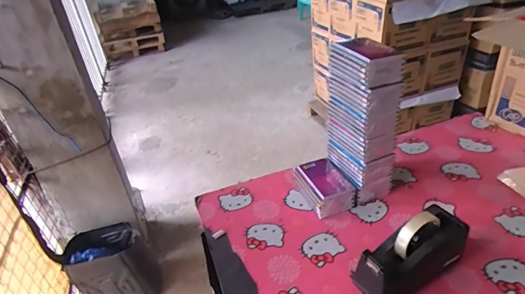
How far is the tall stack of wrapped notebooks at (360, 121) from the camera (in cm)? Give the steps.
Edges: (368, 38), (361, 204)
Physical size ≈ 36.7 cm
Apparent size = sqrt((368 - 361)^2 + (204 - 38)^2) = 166 px
Focal length ≈ 360 px
Depth = focal length * physical size / apparent size = 360 * 36.7 / 166 = 79.6 cm
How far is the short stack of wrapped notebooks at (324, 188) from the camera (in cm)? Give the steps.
Edges: (307, 162), (343, 211)
Physical size ≈ 14.3 cm
Apparent size = sqrt((343 - 307)^2 + (211 - 162)^2) = 61 px
Depth = focal length * physical size / apparent size = 360 * 14.3 / 61 = 84.4 cm
